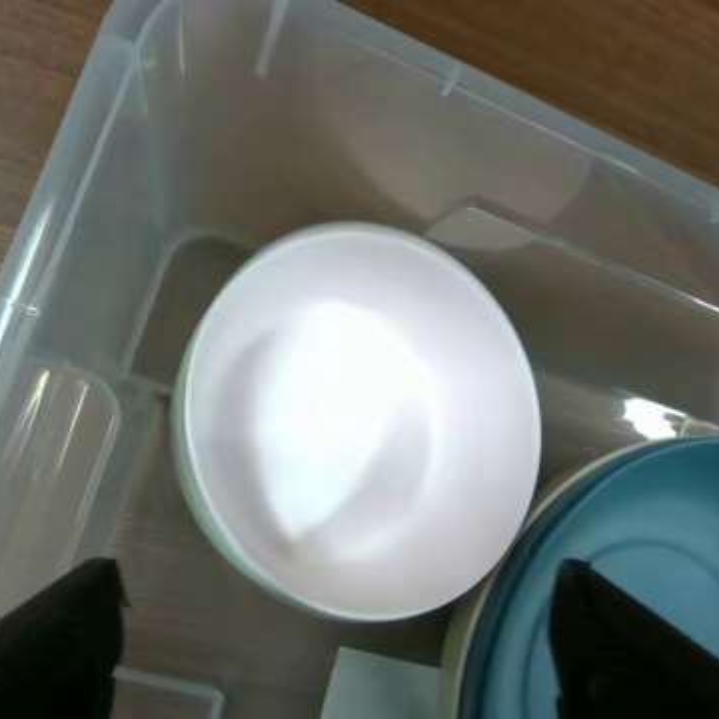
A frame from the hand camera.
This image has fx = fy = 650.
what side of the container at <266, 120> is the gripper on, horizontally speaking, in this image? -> right
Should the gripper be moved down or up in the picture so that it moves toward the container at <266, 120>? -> up
